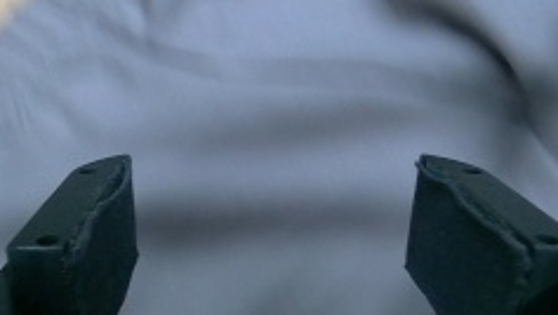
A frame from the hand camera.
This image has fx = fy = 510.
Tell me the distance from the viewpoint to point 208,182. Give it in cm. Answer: 18.4
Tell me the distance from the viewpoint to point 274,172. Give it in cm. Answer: 18.5
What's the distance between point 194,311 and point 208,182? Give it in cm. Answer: 4.6
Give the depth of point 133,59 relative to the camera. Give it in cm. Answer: 20.8
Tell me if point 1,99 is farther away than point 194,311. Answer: Yes.
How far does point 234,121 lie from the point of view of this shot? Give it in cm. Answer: 19.3
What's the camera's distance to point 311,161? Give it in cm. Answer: 18.6
